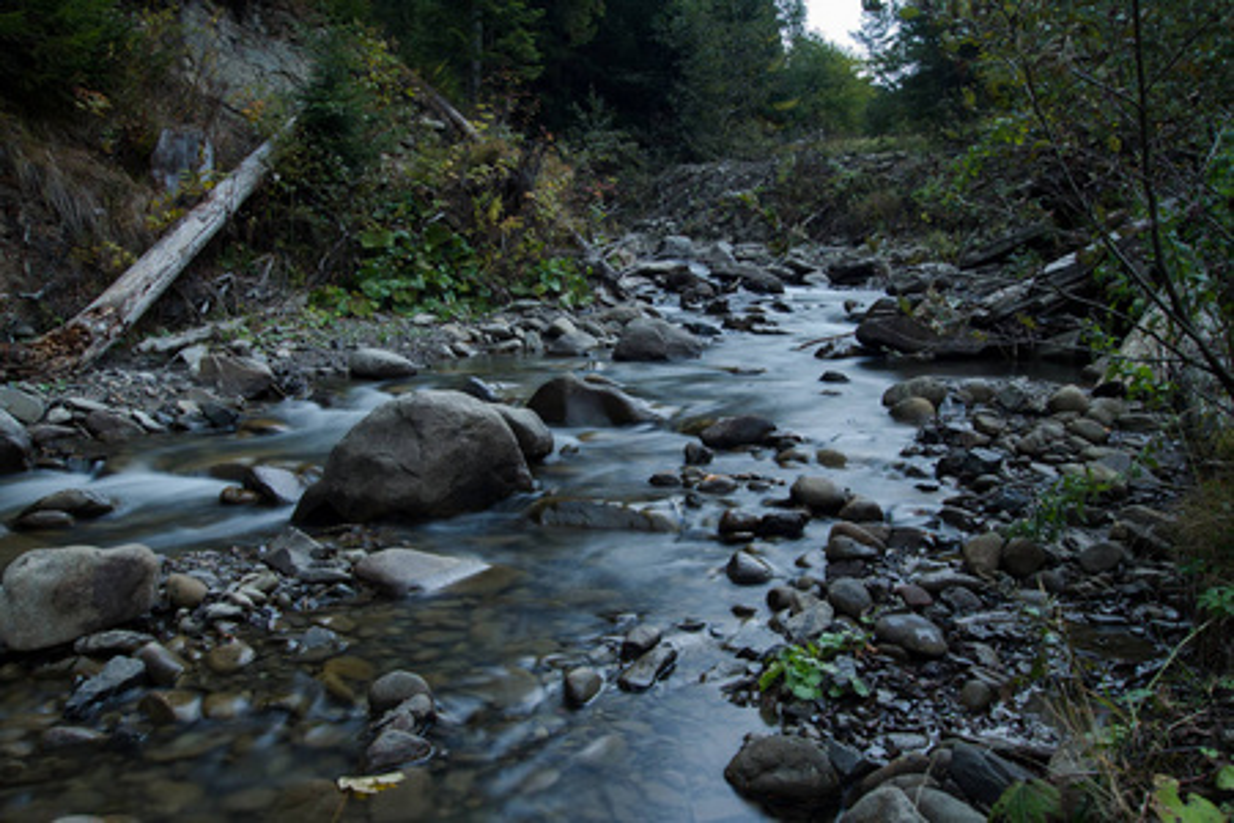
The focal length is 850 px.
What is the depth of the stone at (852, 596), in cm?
331.2
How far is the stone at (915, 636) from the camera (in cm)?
300.8
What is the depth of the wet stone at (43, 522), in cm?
441.0
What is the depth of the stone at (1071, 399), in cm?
610.5
